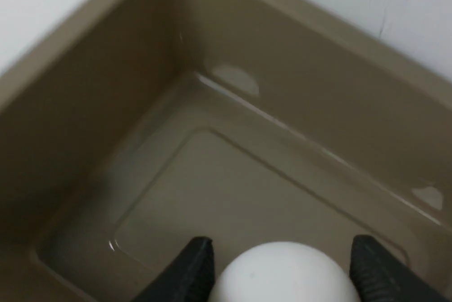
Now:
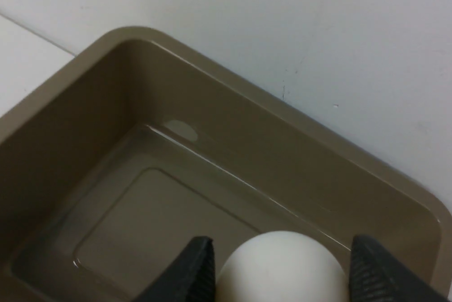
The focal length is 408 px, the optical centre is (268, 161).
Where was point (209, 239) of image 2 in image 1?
on the gripper
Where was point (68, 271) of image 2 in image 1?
[105, 258]
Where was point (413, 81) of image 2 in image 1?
out of view
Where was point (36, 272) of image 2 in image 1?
[68, 258]
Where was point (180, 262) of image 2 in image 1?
on the gripper
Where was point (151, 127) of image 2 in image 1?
[200, 76]
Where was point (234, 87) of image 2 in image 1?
[314, 21]
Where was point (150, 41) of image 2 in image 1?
out of view
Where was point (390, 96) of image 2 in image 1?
out of view
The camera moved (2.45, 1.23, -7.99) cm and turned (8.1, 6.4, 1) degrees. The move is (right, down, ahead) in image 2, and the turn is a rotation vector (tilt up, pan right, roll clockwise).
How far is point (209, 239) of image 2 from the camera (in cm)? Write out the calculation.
In image 1: it moves with the camera, so can't triangulate
Depth ≈ 11.3 cm
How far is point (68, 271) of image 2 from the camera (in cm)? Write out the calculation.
In image 1: (105, 258)
Lens distortion: small
Without the rotation = (105, 258) rotated by (-8.1, -6.4, -1) degrees = (42, 332)
Shift in y = 332 − 271 = 61 px
Pixels from centre = 332 − 161 = 171 px
Depth = (focal length × move down − pixels from centre × move ahead) / shift = (408 × 1.23 − 171 × (-7.99)) / 61 = (501.84 − (-1366.29)) / 61 = 1868.13 / 61 = 30.6 cm
